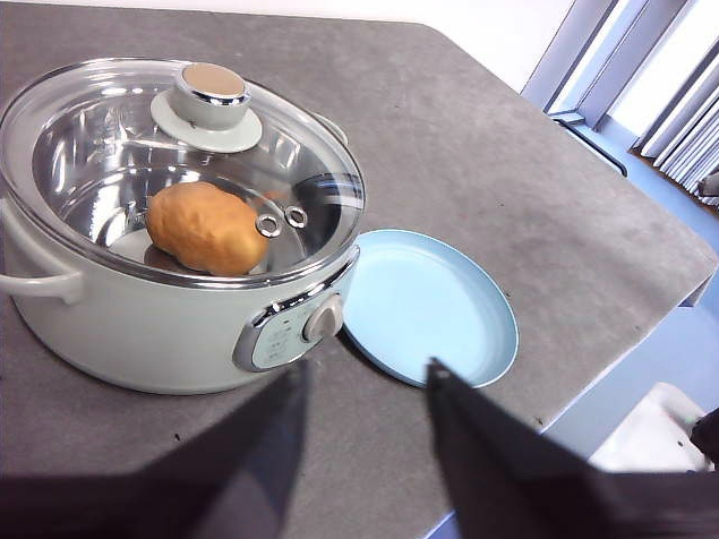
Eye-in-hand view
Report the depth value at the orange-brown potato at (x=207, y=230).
35.9 centimeters
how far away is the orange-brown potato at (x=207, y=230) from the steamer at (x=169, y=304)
8.1 centimeters
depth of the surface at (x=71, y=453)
33.6 centimeters
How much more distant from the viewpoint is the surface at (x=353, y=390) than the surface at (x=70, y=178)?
6.3 centimeters
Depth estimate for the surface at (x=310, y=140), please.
43.4 centimeters
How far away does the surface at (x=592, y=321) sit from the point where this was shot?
61.1 centimeters
